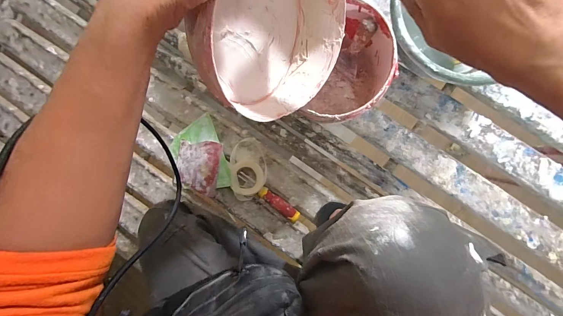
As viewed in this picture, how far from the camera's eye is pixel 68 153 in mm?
185

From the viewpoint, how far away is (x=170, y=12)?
0.649ft

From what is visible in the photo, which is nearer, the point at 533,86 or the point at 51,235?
the point at 51,235

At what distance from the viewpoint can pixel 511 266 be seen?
1.775 feet

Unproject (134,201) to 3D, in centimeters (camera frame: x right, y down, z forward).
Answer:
(-36.5, 10.8, 67.9)

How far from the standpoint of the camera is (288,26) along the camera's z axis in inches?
15.12

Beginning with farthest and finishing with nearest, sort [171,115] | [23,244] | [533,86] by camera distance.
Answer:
[171,115] > [533,86] > [23,244]

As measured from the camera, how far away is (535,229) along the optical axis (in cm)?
53.8

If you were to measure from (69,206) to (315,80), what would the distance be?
0.316 m

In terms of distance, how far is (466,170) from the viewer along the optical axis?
1.814 feet

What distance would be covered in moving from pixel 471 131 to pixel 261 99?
1.432 feet

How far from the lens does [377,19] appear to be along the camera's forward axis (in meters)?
0.399

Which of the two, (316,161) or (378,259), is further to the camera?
(316,161)

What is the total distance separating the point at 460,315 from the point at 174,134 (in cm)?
63.8

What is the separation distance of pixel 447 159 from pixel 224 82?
0.475 m

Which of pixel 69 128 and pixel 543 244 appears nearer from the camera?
pixel 69 128

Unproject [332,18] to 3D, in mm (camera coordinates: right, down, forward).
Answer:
(69, -189, 372)

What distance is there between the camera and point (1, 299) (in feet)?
0.557

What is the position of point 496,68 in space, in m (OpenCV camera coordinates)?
(0.171, -0.071, 0.218)

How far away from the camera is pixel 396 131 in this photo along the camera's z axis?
0.566 meters

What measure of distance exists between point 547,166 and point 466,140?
151mm

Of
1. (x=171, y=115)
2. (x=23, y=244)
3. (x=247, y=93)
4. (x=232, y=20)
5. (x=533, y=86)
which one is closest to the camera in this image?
(x=23, y=244)

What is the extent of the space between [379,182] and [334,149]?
11.6 centimetres
